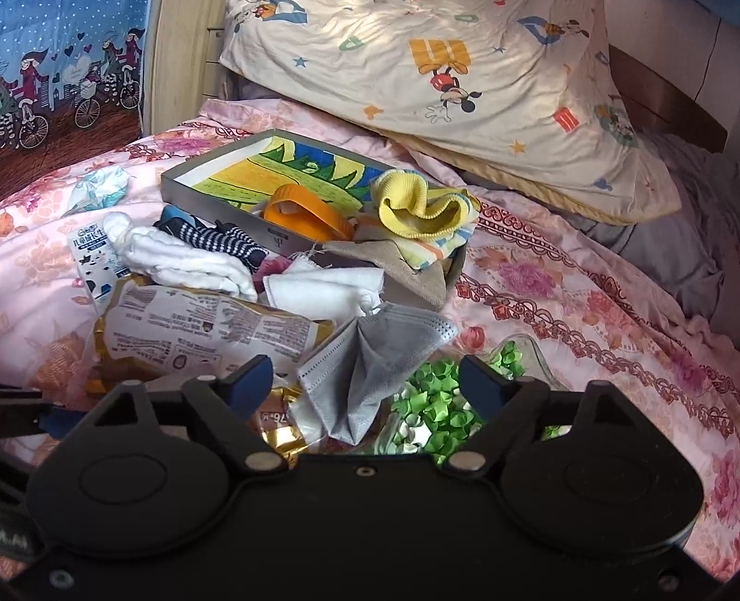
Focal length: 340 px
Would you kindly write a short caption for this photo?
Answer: A robot gripper faces a cluttered bed with a shallow box, socks, packaging and a grey face mask.
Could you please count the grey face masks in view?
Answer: There is one grey face mask in view.
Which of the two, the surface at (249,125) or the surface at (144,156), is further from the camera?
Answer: The surface at (249,125).
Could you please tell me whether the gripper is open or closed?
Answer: The gripper is open, with a wide gap between its two fingers.
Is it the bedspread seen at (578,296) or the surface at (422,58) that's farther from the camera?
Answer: The surface at (422,58).
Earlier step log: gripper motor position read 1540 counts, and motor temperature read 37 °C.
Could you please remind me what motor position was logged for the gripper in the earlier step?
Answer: The logged gripper motor position was 1540 counts.
